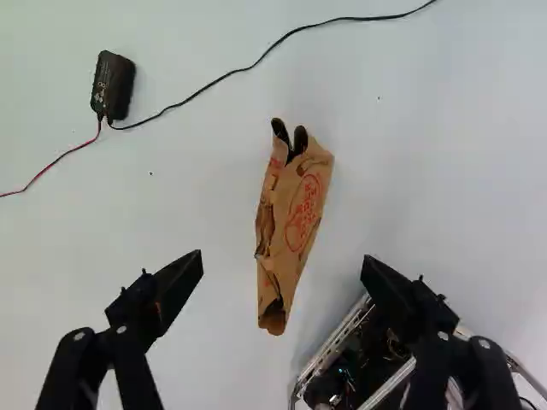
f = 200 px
[request] If we cropped this photo down to only its right half, would the black adapter near 114,72 still be in it?
A) no B) yes
[reply] A) no
[request] Suppose you stand behind the camera facing the same way. Which shoulder, left or right, is the black adapter near 114,72 farther from?
A) right B) left
[reply] A) right
